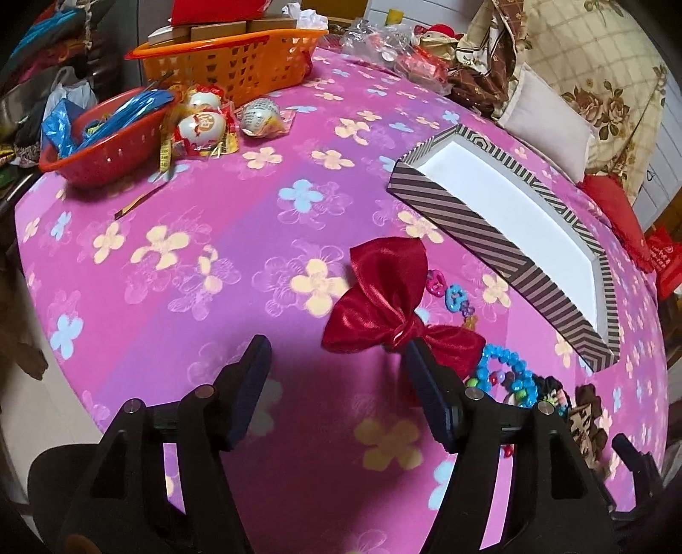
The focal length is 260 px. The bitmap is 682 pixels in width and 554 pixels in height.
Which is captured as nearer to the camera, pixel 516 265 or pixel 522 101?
pixel 516 265

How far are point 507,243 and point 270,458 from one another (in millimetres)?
231

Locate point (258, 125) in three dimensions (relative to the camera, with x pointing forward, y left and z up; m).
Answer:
(0.230, 0.081, 0.158)

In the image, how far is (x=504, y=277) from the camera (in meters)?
0.21

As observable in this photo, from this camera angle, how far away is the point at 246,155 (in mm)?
238

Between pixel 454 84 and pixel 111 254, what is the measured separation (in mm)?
991

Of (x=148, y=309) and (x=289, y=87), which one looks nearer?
(x=148, y=309)

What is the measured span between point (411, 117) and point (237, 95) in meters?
0.29

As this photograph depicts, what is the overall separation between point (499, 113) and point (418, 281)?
3.040ft

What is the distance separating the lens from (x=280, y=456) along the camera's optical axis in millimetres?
114

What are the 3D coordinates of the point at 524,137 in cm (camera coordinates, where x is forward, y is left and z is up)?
(63.2, -64.3, 48.8)

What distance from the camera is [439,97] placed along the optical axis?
0.54m

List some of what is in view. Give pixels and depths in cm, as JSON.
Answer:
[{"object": "red bow", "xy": [388, 311], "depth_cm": 15.1}]

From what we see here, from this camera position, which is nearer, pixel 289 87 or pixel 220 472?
pixel 220 472

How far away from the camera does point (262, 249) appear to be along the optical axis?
0.18m

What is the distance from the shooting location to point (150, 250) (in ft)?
0.53

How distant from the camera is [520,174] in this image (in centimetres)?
30.9

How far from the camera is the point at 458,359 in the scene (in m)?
0.14
